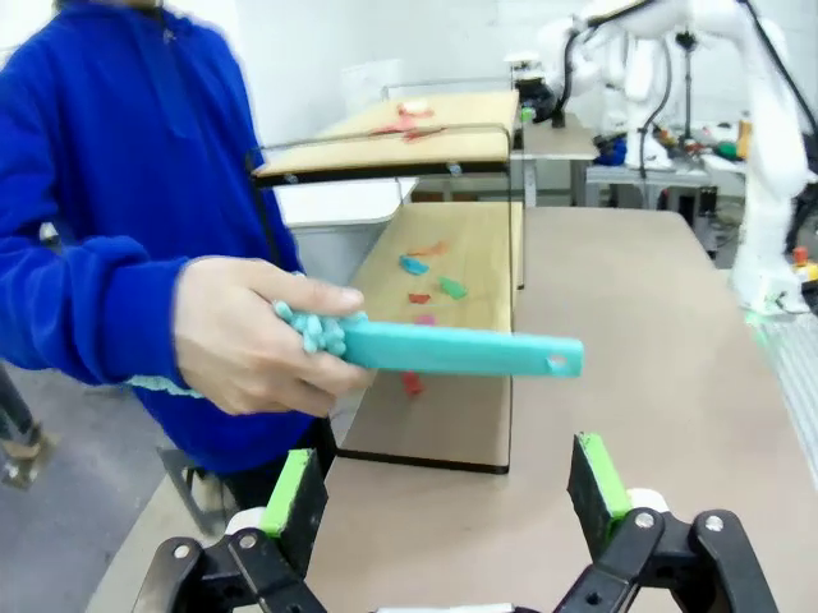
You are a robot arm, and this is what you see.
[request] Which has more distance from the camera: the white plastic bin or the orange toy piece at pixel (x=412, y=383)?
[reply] white plastic bin
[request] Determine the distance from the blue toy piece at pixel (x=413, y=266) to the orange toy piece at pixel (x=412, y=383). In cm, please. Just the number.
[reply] 16.6
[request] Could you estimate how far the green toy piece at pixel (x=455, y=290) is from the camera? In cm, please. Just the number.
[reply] 50.6
